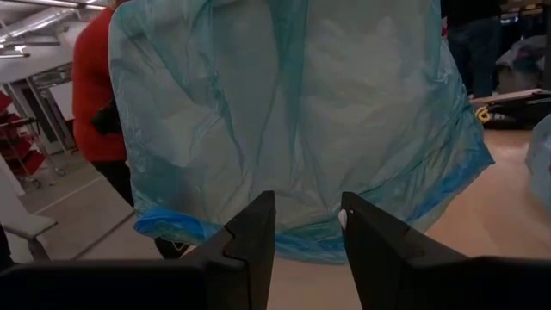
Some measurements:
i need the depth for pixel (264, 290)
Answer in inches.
Close to 3.3 inches.
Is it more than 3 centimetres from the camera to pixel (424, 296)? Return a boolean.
True
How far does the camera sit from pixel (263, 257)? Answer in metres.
The depth is 0.079 metres.
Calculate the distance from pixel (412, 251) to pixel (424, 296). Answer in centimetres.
I get 1.1 centimetres.
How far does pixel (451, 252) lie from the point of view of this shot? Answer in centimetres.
Somewhere near 6.1 centimetres.
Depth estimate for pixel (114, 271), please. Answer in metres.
Approximately 0.035 metres.
